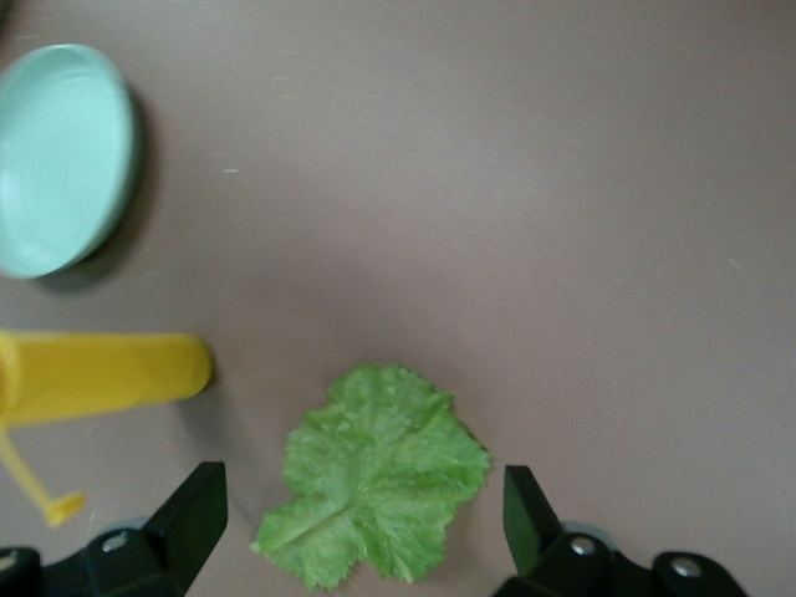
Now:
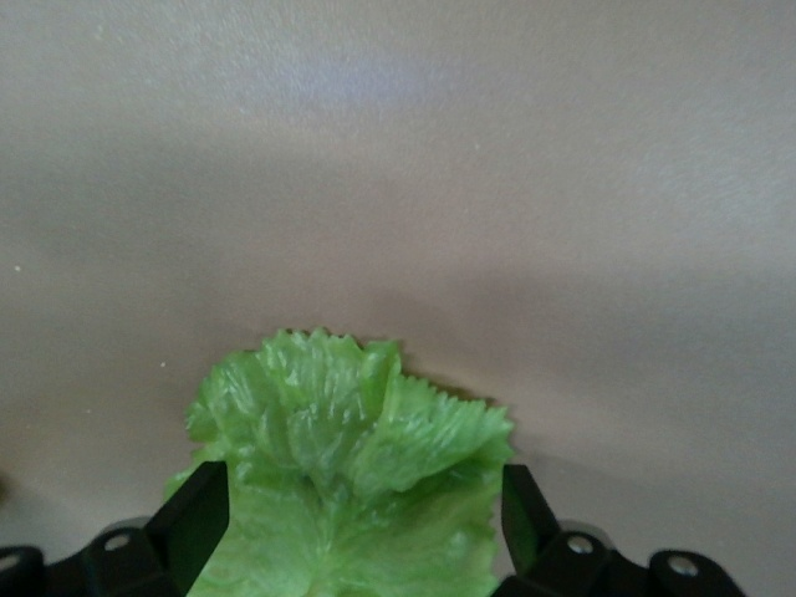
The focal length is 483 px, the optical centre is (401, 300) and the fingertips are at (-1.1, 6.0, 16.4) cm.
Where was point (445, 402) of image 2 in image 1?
[460, 432]
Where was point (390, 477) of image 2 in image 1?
[417, 457]
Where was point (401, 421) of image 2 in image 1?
[435, 429]
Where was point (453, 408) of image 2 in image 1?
[463, 437]
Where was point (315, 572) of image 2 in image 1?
[352, 497]
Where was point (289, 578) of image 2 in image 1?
[340, 490]
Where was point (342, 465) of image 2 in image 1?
[394, 444]
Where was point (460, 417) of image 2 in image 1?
[465, 443]
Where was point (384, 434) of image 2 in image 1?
[424, 432]
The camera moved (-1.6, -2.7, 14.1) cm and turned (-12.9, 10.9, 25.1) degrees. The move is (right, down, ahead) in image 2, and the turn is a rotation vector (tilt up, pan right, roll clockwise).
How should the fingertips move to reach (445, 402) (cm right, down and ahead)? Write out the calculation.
In image 1: (460, 432)
Lens distortion: small
Corrected for the turn = (460, 432) rotated by (12.9, -10.9, -25.1) degrees = (395, 306)
Disparity in y = 306 - 402 = -96 px
Pixels from centre = 306 - 300 = 6 px
Depth = (focal length × move down - pixels from centre × move ahead) / disparity = (483 × (-2.7) - 6 × 14.1) / (-96) = (-1304.1 - 84.6) / (-96) = -1388.7 / (-96) = 14.5 cm
Right of the camera = (x - centre x) × depth / focal length = (445 - 401) × 14.5 / 483 = 1.3 cm
Down from the camera = (y - centre y) × depth / focal length = (402 - 300) × 14.5 / 483 = 3.1 cm
From the fingertips = (right, down, depth) - fingertips = (1.3, 3.1, 14.5) - (-1.1, 6.0, 16.4) = (2.4, -2.9, -1.9) cm
If I closed now, would that point be between the fingertips? no
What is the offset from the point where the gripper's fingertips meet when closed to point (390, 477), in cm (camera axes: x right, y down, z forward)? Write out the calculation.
In image 1: (417, 457)
Lens distortion: small
Corrected for the turn = (417, 457) rotated by (12.9, -10.9, -25.1) degrees = (368, 345)
Disparity in y = 345 - 477 = -132 px
Pixels from centre = 345 - 300 = 45 px
Depth = (focal length × move down - pixels from centre × move ahead) / disparity = (483 × (-2.7) - 45 × 14.1) / (-132) = (-1304.1 - 634.5) / (-132) = -1938.6 / (-132) = 14.7 cm
Right of the camera = (x - centre x) × depth / focal length = (390 - 401) × 14.7 / 483 = -0.3 cm
Down from the camera = (y - centre y) × depth / focal length = (477 - 300) × 14.7 / 483 = 5.4 cm
From the fingertips = (right, down, depth) - fingertips = (-0.3, 5.4, 14.7) - (-1.1, 6.0, 16.4) = (0.8, -0.6, -1.7) cm
If I closed now, would that point be between the fingertips? yes
